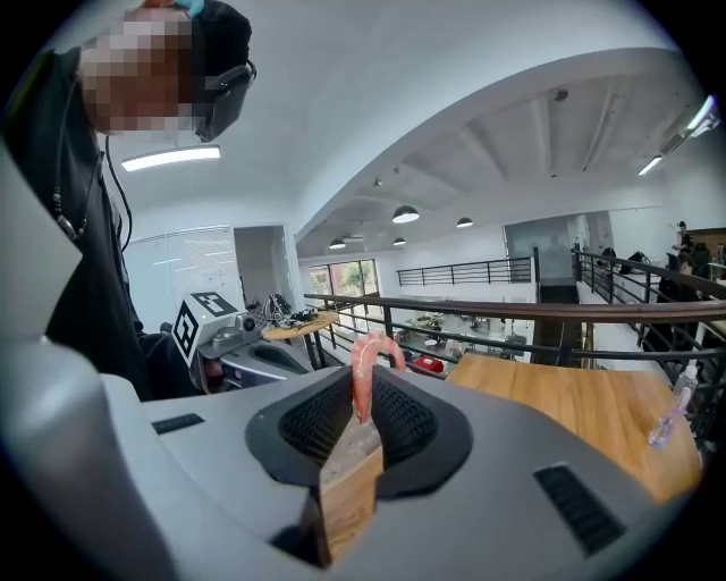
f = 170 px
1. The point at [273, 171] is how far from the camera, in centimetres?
243 centimetres
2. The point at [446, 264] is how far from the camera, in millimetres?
6026 millimetres
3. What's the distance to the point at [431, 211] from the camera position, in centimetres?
563 centimetres
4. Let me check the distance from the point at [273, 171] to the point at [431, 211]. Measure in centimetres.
517 centimetres
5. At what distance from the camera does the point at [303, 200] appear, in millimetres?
2358 millimetres
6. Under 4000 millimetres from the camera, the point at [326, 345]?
yep
